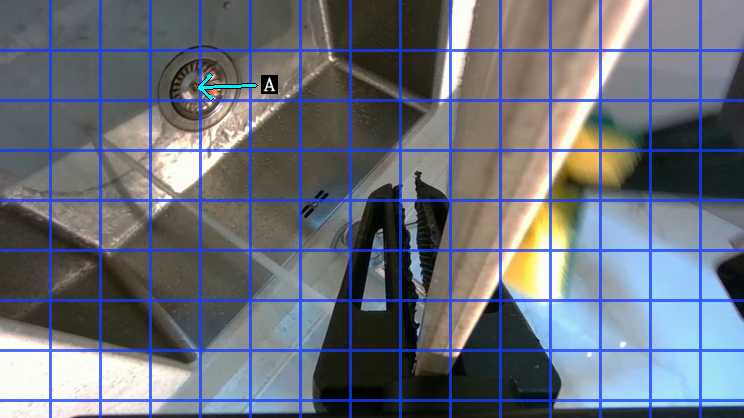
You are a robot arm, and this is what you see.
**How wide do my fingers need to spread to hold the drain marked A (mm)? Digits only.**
110

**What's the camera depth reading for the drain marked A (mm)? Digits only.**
495

